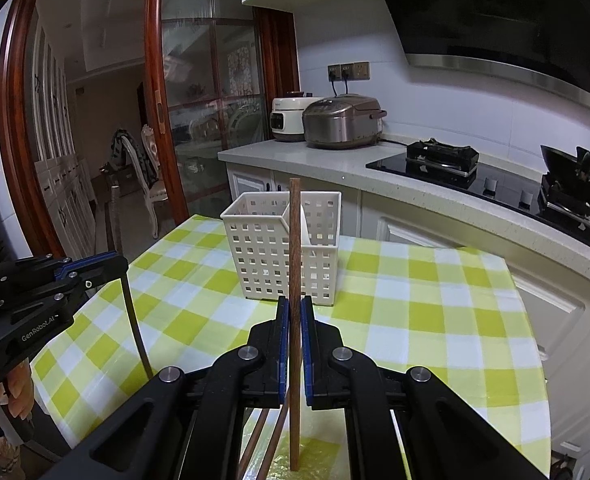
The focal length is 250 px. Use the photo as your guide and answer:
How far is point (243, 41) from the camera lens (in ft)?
3.612

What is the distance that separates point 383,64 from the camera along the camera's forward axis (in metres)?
0.899

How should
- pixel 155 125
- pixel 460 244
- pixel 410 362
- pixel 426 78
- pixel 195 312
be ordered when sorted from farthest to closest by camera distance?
1. pixel 155 125
2. pixel 426 78
3. pixel 460 244
4. pixel 195 312
5. pixel 410 362

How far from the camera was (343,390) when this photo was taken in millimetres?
66

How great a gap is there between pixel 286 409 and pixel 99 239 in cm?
317.6

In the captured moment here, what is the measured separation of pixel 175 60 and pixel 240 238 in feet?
3.886

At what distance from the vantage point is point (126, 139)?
1.693 meters

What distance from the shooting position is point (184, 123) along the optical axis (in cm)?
108.7

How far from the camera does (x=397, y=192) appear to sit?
0.538 metres

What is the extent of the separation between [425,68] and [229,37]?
3.428 ft

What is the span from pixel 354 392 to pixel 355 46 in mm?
1369

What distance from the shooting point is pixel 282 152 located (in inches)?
36.92

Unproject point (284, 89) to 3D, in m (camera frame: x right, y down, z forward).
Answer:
(-0.066, -0.924, 1.343)

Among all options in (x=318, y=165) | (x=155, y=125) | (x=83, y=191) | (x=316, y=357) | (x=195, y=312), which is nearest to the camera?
(x=316, y=357)

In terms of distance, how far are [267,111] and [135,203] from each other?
302.6cm

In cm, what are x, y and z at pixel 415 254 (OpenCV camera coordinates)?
(23.8, 2.8, 45.3)

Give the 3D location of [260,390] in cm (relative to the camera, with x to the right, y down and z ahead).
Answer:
(-1.0, 4.5, 6.5)

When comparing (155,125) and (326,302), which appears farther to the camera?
(155,125)

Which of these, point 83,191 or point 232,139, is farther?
point 83,191

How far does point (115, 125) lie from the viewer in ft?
12.132

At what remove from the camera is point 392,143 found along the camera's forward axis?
1021mm

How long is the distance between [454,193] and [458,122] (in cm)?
59.4

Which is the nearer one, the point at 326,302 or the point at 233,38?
the point at 326,302
